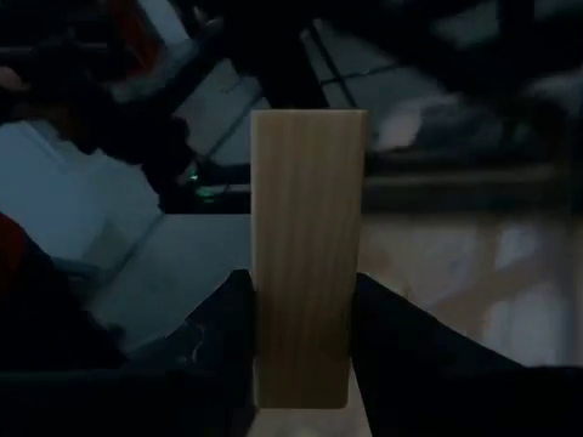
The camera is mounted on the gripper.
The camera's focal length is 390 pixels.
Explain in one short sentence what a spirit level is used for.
A spirit level is used to check whether a surface is perfectly horizontal or vertical.
Please compare pixel (556, 279) and pixel (232, 313) and say which is nearer to the camera.
pixel (232, 313)
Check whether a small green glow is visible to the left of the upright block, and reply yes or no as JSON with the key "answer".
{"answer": "yes"}
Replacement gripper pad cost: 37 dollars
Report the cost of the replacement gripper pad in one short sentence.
The replacement gripper pad costs 37 dollars.
Looking at this photo, is pixel (231, 284) or pixel (422, 214) farther from where the picture was taken?
pixel (422, 214)
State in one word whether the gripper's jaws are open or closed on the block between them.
Closed
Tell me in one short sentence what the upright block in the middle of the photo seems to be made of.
The block seems to be made of pale wood.
What's the z-distance of the pale wooden bar seen at (307, 249) from the camera (inches)? Roughly is fine.
approx. 4 inches
